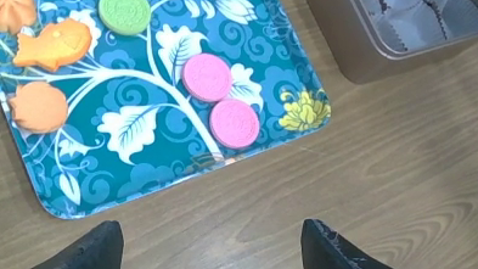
Query: From the camera's view, can you rule out the green cookie at (123, 7) being to the right of the orange cookie at (39, 105)?
Result: no
Query: Would denying that the orange cookie at (39, 105) is to the right of the green cookie at (123, 7) be a mistake?
Result: no
